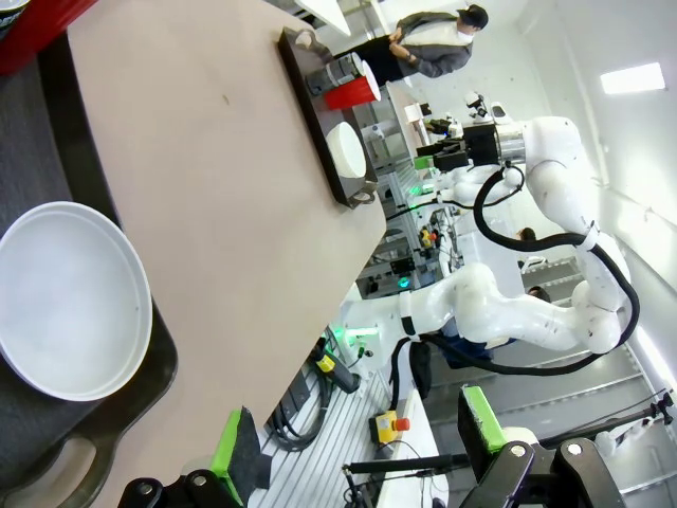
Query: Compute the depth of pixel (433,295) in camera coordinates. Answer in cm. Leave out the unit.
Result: 87.7
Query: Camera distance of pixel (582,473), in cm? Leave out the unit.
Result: 6.6
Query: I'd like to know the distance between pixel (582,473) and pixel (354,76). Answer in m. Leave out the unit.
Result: 0.734
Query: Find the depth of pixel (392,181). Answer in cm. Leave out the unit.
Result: 217.7
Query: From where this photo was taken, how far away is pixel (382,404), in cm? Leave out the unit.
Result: 103.1
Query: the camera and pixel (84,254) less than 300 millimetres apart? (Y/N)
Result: Y.
